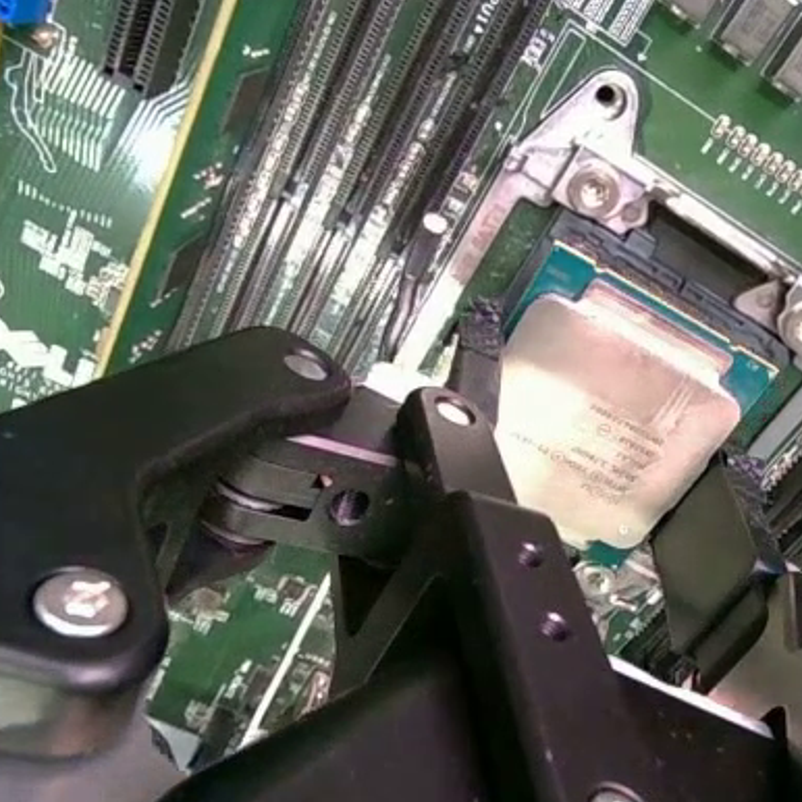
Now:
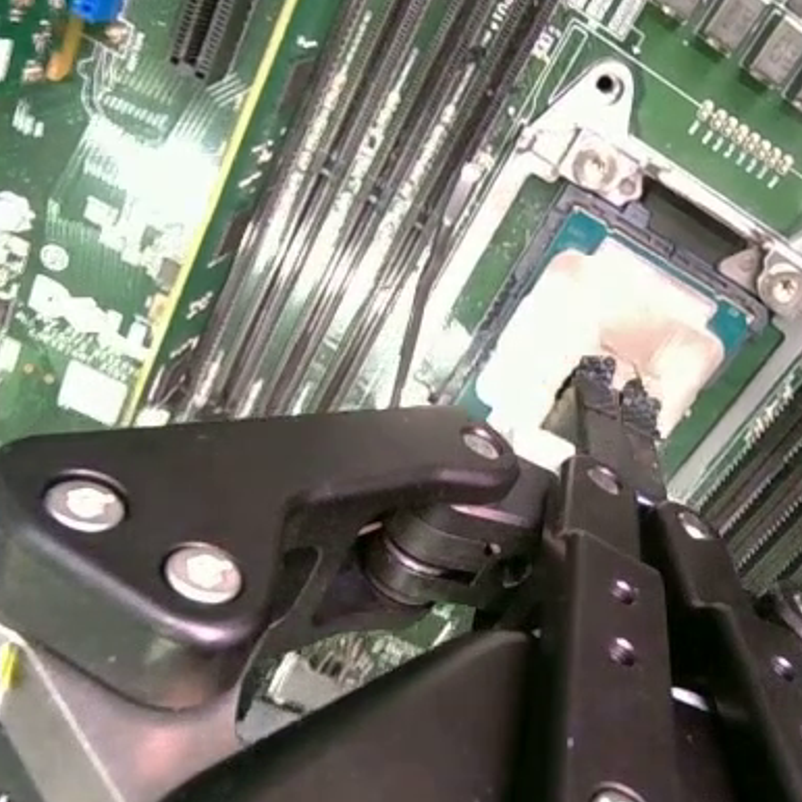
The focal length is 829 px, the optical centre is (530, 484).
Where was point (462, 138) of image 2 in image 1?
[442, 156]
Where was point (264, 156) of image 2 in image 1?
[212, 181]
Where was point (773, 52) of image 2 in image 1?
[801, 61]
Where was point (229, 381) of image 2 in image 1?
hidden
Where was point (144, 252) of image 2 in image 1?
[89, 281]
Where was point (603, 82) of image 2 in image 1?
[603, 93]
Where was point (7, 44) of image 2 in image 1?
out of view
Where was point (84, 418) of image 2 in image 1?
hidden
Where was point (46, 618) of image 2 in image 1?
moved
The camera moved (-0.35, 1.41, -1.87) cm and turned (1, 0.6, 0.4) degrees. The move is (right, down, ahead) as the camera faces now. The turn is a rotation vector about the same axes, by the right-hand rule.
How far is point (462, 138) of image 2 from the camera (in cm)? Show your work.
In image 1: (442, 156)
Lens distortion: small
Corrected for the turn = (442, 156) rotated by (-1, -0.6, -0.4) degrees = (432, 173)
Parallax in y = 173 − 138 = 35 px
Pixels from centre = 173 − 484 = -311 px
Depth = (focal length × move down − pixels from centre × move ahead) / parallax = (829 × 1.41 − (-311) × (-1.87)) / 35 = (1168.89 − 581.57) / 35 = 587.32 / 35 = 16.8 cm
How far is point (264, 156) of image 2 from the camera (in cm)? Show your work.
In image 1: (212, 181)
Lens distortion: small
Corrected for the turn = (212, 181) rotated by (-1, -0.6, -0.4) degrees = (202, 198)
Parallax in x = 202 − 264 = -62 px
Pixels from centre = 202 − 530 = -328 px
Depth = (focal length × move right − pixels from centre × move ahead) / parallax = (829 × (-0.35) − (-328) × (-1.87)) / (-62) = (-290.15 − 613.36) / (-62) = -903.51 / (-62) = 14.6 cm
